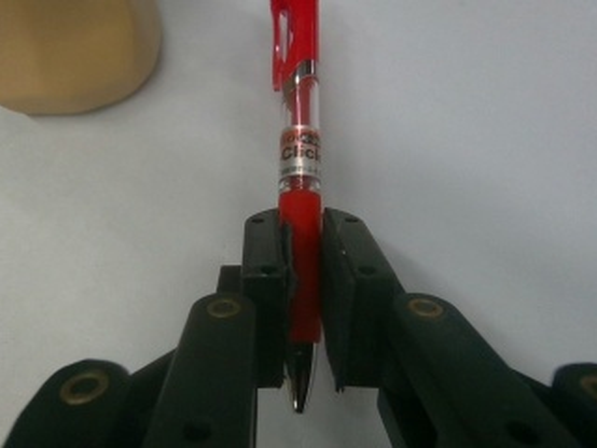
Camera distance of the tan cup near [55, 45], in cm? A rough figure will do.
12
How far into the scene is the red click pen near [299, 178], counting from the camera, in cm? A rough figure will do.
10
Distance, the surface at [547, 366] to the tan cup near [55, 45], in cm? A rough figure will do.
18
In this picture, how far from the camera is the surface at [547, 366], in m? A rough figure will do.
0.13
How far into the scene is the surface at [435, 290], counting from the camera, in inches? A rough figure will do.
5
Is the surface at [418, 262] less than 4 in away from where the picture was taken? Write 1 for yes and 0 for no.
0
